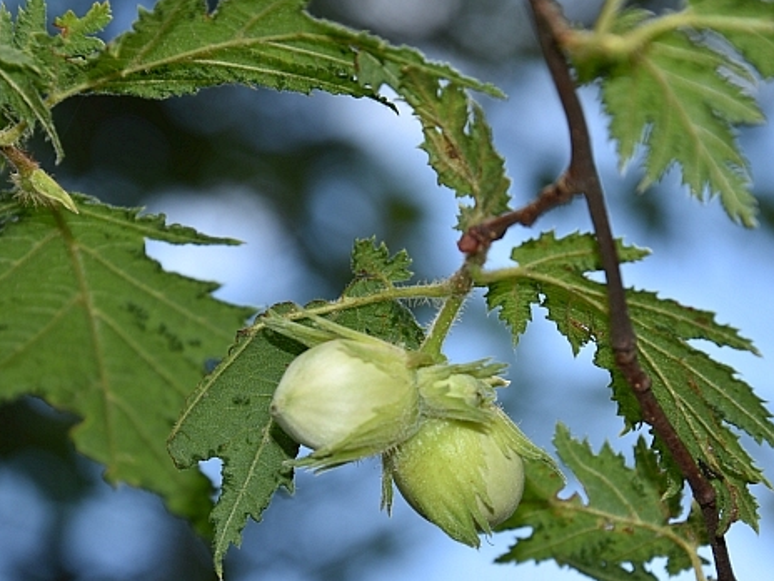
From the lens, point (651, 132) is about 20.4cm away.
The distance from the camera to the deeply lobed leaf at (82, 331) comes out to 27.0cm.
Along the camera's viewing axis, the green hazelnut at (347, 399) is 22.9cm out.
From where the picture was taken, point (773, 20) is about 19.7cm away.
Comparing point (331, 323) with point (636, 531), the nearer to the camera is point (331, 323).
